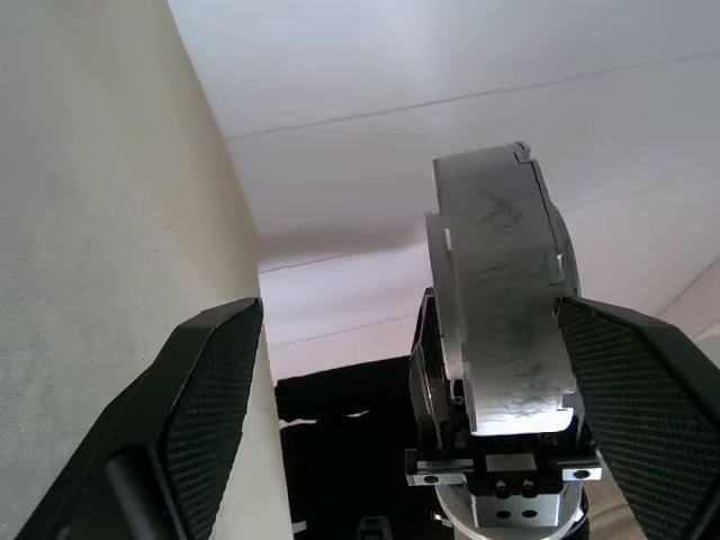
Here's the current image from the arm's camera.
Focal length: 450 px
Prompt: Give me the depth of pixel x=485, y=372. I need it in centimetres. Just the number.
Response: 11.6

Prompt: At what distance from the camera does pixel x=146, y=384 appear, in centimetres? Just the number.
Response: 6.5

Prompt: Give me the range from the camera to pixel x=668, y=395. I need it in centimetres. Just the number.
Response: 6.7

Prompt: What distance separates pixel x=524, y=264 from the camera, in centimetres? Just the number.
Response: 11.2

